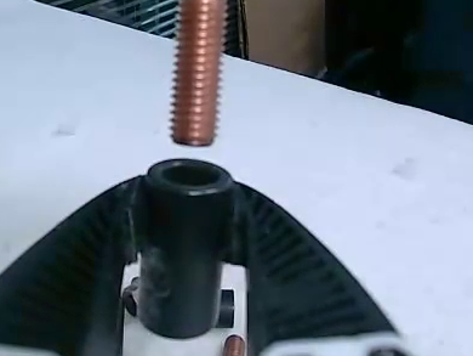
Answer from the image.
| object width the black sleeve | 21 mm. |
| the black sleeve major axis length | 42 mm. |
